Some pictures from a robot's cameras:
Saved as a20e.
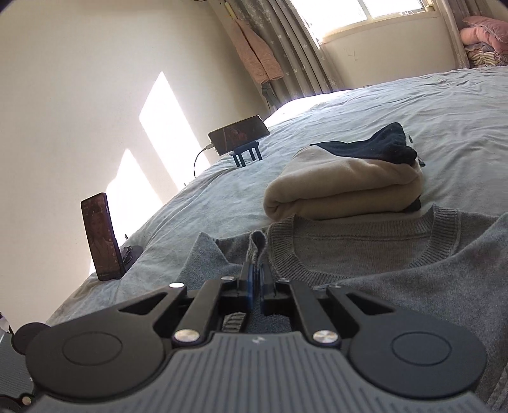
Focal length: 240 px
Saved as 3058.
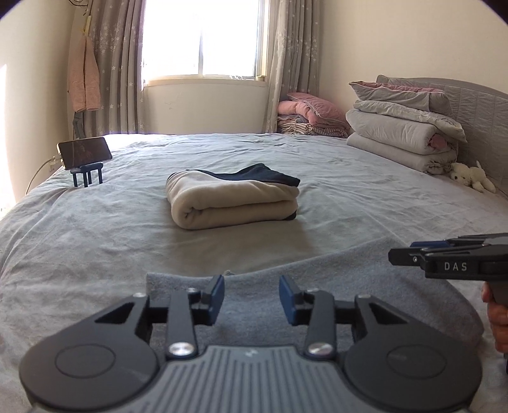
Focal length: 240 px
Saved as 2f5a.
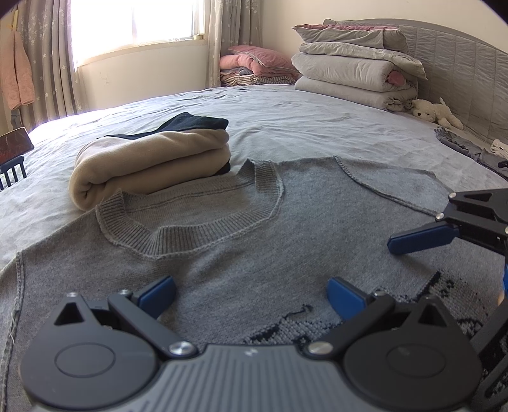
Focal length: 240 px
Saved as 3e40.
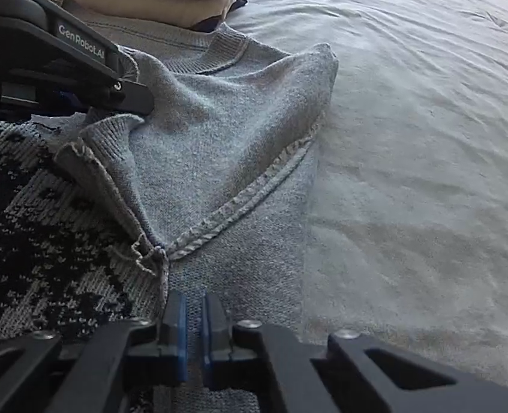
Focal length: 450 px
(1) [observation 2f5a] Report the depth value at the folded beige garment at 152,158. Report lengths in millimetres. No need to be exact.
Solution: 225 millimeters.
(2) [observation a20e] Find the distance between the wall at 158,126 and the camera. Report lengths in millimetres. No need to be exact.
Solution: 1312 millimeters.
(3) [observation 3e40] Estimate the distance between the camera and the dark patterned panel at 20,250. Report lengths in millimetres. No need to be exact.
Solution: 173 millimeters.
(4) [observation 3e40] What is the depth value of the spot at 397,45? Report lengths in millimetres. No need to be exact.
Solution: 442 millimeters.
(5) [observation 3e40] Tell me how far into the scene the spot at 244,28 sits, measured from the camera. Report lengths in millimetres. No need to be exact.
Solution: 396 millimeters.
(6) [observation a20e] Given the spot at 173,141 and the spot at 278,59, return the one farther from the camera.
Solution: The spot at 278,59.
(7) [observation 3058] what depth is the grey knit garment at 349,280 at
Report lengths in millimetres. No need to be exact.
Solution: 219 millimeters.
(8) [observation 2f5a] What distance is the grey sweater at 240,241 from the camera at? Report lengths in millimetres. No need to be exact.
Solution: 175 millimeters.
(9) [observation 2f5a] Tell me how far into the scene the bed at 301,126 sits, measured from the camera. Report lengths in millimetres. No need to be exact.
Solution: 463 millimeters.
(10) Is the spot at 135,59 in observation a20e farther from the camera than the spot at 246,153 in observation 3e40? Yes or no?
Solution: Yes.
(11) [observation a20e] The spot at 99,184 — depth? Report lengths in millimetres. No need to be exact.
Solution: 988 millimeters.
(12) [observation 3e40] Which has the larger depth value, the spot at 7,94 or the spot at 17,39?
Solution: The spot at 7,94.
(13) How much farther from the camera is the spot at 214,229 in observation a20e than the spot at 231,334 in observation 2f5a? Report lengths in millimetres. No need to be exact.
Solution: 253 millimeters.
